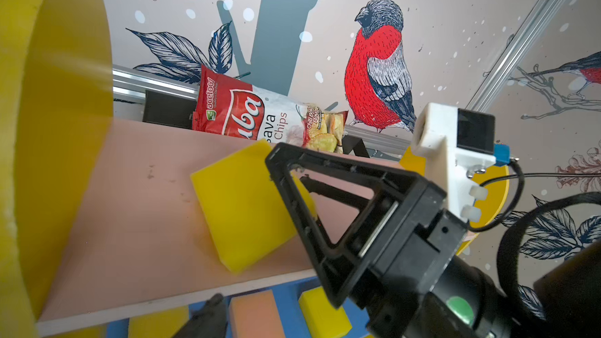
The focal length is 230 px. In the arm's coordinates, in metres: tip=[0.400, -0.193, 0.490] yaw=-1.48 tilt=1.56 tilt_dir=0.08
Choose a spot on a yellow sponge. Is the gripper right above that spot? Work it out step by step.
Yellow sponge: at (244, 205)
Spot straight below the gripper: below the image
Error right in the image ≈ -0.048 m
Error up in the image ≈ 0.091 m
Image right, in the arm's axes = (cos(yaw), sin(yaw)) = (cos(-1.48), sin(-1.48)) = (0.091, -0.996)
Image up, in the arm's axes = (-sin(yaw), cos(yaw)) = (0.996, 0.091)
Move = error right · image right + error up · image up = -0.048 · (0.091, -0.996) + 0.091 · (0.996, 0.091) = (0.086, 0.056) m
Target = tip + move = (0.400, -0.193) + (0.086, 0.056) = (0.486, -0.137) m
Distance to move = √(0.086² + 0.056²) = 0.103 m
Lined up (within 0.02 m)? 0.103 ≥ 0.02, so no
